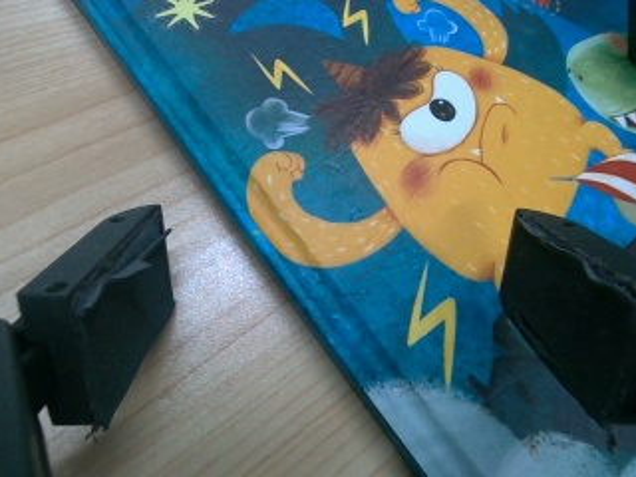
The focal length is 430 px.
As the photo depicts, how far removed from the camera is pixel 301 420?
3.76 inches

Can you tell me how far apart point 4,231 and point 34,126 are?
0.101 ft

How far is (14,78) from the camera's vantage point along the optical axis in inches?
4.59

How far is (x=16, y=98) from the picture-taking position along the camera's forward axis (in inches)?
4.50

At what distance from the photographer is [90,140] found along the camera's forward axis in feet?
0.372

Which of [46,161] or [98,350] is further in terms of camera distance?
[46,161]

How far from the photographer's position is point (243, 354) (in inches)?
3.89

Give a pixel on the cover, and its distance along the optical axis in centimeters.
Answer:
[446,128], 12.4 centimeters

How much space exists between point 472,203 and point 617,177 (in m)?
0.053

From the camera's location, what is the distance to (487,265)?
0.106 meters

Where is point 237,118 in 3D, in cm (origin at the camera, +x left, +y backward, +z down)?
(2.1, -11.0, -3.1)

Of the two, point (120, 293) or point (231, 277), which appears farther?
point (231, 277)

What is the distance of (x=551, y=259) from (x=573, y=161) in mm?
63

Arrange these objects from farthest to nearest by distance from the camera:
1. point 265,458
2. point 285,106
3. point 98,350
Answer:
point 285,106
point 265,458
point 98,350

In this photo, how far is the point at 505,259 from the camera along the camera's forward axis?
0.099 metres

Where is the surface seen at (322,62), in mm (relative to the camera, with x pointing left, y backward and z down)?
(-1, -126, -51)

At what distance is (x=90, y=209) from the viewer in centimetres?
10.6

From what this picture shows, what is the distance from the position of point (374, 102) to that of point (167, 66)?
2.36 inches
